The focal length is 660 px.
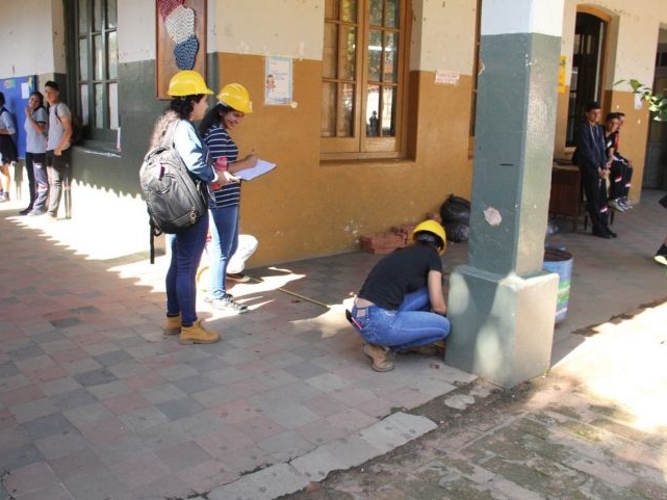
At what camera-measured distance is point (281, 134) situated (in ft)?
21.5

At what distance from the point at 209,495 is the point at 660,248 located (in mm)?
6546

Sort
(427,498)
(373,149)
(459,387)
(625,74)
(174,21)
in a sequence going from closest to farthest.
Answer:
(427,498)
(459,387)
(174,21)
(373,149)
(625,74)

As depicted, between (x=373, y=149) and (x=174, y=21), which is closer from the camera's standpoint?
(x=174, y=21)

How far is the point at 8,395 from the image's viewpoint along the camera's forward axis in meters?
3.73

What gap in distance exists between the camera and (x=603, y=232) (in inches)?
351

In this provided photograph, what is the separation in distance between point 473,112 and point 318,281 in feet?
13.8

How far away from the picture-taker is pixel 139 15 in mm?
6877

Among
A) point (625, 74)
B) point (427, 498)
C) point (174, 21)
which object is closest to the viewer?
point (427, 498)

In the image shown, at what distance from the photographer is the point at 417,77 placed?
787 centimetres

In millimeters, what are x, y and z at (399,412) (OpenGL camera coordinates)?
(371, -919, -3725)

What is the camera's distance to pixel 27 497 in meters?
2.80

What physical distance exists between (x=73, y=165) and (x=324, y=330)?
546 centimetres

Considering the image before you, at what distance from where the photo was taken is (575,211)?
9.09 meters

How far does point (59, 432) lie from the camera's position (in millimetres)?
3347

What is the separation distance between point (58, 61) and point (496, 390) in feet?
24.9

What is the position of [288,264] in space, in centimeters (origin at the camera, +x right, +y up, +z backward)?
(-47, -15, -684)

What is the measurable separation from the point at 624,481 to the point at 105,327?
3.55 m

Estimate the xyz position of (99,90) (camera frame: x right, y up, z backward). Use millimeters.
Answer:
(-3072, 2088, -8548)

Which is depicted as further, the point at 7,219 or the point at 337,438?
the point at 7,219

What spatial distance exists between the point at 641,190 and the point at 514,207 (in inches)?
423

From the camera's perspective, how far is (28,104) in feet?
30.7

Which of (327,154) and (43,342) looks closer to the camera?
(43,342)
